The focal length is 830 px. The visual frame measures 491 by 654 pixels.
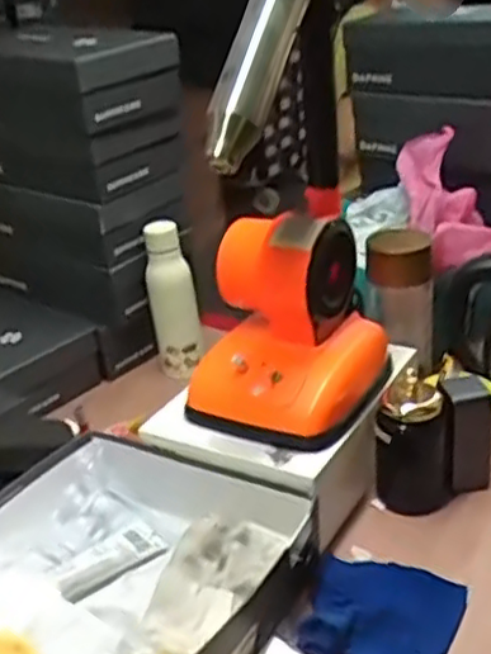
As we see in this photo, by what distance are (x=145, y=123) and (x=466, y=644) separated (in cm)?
74.5

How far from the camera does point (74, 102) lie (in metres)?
1.053

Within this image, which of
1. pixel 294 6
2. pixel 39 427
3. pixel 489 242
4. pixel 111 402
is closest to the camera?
pixel 294 6

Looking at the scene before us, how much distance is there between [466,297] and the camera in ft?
3.604

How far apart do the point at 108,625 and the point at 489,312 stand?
0.693 metres

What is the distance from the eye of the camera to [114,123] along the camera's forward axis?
1.079 metres

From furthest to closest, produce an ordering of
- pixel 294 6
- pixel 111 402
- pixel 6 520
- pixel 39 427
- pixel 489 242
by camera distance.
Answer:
pixel 111 402, pixel 489 242, pixel 39 427, pixel 6 520, pixel 294 6

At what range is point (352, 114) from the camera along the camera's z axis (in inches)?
54.31

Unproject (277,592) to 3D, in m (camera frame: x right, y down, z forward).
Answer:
(0.031, 0.258, 0.804)

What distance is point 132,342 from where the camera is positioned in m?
1.241

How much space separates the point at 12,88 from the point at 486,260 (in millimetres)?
663

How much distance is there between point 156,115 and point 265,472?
527mm

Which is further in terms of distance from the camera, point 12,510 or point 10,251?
point 10,251

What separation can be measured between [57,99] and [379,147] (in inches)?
21.69

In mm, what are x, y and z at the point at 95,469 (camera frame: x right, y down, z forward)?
(-176, 168, 974)

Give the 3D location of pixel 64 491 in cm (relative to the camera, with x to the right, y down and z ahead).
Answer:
(-20.2, 18.3, 92.3)

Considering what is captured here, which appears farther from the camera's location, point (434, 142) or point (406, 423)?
point (434, 142)

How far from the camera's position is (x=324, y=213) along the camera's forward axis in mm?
953

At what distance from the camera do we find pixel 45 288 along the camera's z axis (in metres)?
1.289

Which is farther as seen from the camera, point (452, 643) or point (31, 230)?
point (31, 230)

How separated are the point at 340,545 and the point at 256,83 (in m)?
0.489

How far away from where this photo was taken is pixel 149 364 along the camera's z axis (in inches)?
49.19

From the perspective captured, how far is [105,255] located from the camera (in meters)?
1.161
